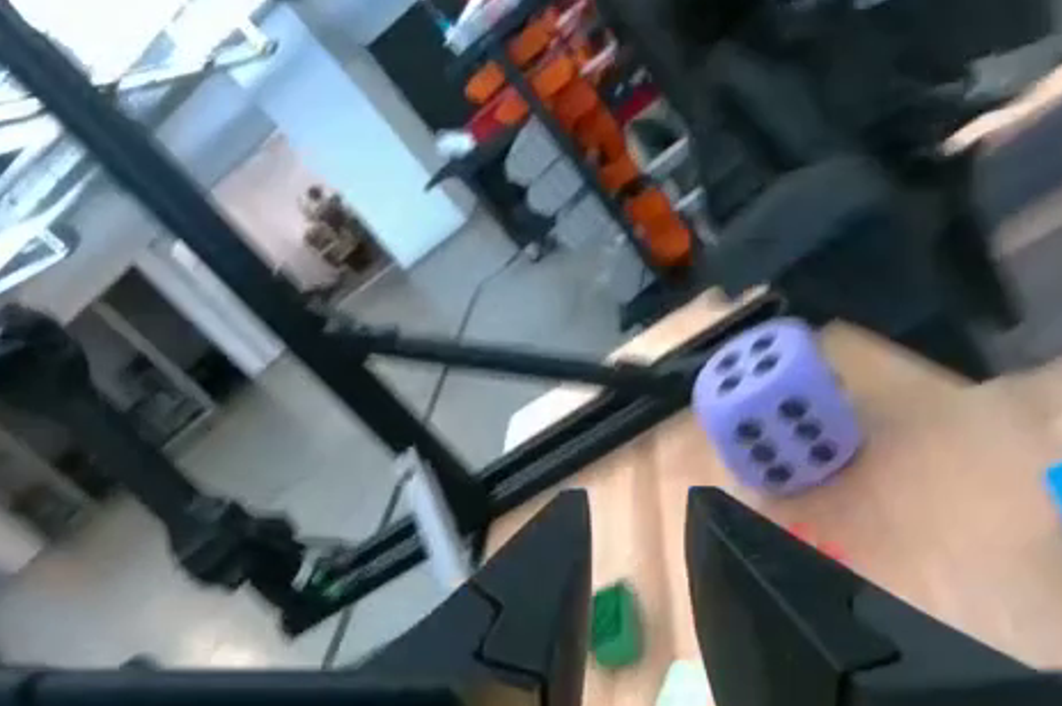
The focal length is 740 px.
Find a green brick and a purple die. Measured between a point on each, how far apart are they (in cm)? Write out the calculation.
Green brick: pixel (618, 647), depth ≈ 44.3 cm
Purple die: pixel (771, 406), depth ≈ 43.4 cm
Difference across the image ≈ 17.0 cm
Depth difference = 44.3 - 43.4 = 0.9 cm
Total distance = sqrt(difference across the image^2 + depth difference^2) = sqrt(17.0^2 + 0.9^2) = 17.0 cm
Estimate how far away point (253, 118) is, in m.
5.224
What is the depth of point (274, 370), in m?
5.593
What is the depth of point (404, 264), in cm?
579.2
